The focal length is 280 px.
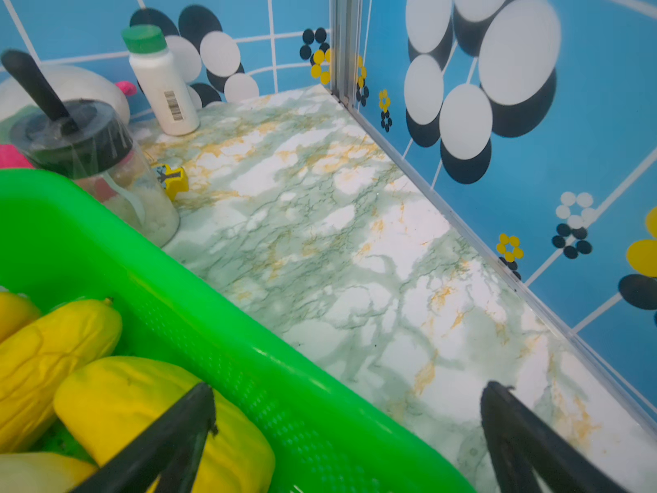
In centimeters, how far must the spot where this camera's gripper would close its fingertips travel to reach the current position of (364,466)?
3.4

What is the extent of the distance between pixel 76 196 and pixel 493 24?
356 millimetres

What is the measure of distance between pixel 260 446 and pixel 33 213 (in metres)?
0.195

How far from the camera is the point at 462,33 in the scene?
0.903 ft

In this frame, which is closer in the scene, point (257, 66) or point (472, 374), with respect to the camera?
point (472, 374)

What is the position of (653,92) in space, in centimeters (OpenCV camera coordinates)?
(21.7, -9.7, 16.6)

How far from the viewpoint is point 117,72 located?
1.229 feet

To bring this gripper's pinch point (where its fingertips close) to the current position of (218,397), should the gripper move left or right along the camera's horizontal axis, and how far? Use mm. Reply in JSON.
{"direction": "left", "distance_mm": 66}

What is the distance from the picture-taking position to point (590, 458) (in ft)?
0.562

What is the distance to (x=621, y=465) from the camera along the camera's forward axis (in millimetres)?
168

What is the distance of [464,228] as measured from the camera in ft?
1.118

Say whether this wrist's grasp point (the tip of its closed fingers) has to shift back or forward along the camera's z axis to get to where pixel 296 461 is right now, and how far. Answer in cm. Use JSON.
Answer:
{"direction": "forward", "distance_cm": 7.1}

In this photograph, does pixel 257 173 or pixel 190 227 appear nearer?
pixel 190 227

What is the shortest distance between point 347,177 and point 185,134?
0.225 meters

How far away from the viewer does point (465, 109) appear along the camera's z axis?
300 mm

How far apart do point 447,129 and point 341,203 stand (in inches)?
6.40

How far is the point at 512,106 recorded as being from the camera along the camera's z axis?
0.828 feet

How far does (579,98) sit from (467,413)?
0.242 m

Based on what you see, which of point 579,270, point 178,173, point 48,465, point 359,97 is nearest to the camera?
point 48,465

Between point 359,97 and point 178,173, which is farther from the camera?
point 359,97

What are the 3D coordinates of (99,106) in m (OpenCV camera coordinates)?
(-0.166, -0.095, 0.208)

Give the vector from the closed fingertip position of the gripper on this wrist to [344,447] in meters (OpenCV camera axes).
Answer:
(0.001, 0.025, 0.013)

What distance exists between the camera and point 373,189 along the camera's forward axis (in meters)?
0.318

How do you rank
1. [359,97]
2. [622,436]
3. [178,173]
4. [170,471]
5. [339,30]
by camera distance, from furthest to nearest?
1. [359,97]
2. [339,30]
3. [178,173]
4. [622,436]
5. [170,471]

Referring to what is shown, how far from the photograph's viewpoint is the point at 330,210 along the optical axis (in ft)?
0.982

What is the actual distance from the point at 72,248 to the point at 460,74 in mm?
382

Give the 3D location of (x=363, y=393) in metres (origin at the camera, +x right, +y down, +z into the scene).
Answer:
(0.026, 0.097, 0.196)
